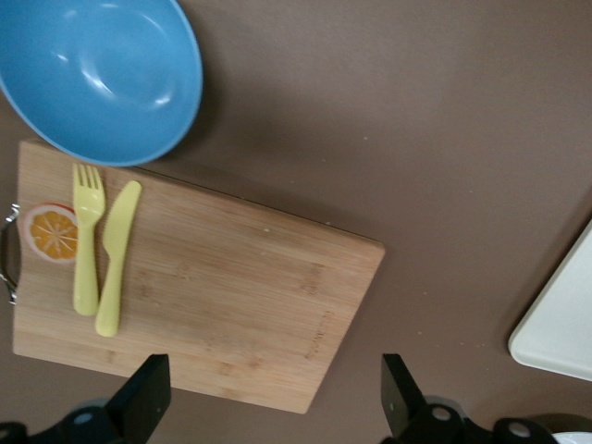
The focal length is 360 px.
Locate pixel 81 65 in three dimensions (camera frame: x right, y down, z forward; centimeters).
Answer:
(-16.3, -12.1, 26.7)

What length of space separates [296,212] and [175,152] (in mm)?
121

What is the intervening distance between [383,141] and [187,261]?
0.213 m

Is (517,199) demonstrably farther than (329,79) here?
Yes

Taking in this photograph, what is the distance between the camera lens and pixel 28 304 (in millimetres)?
355

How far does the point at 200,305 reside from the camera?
0.364 meters

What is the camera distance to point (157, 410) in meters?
0.139

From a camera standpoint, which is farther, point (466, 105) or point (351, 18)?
point (466, 105)

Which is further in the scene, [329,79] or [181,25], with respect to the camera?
[329,79]

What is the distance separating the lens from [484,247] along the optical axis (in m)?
0.365

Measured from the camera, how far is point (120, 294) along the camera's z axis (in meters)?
0.355

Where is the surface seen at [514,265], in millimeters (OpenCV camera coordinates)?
(228, 42, 375)

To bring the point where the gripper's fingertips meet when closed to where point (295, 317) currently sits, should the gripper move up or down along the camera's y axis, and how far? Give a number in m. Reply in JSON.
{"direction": "down", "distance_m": 0.033}

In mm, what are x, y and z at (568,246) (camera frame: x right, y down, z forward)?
(280, 21, 369)

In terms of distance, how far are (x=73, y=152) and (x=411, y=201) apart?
28.4 centimetres

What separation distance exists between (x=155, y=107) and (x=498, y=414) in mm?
542

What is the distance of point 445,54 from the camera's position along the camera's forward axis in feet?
0.949

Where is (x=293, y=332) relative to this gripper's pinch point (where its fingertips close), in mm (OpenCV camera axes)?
(5, 51, 218)

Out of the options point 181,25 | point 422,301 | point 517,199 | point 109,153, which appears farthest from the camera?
point 422,301

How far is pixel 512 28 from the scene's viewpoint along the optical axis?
0.284 m

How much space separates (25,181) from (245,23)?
0.229 meters

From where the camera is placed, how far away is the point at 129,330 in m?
0.374

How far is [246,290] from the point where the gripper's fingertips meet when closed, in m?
0.199

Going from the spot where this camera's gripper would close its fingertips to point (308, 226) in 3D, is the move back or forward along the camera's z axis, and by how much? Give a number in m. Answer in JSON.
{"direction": "forward", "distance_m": 0.169}

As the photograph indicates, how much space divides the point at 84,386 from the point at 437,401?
42.6cm

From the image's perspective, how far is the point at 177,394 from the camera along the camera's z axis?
427 millimetres

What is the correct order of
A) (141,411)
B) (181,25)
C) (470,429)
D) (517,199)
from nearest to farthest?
1. (470,429)
2. (141,411)
3. (181,25)
4. (517,199)
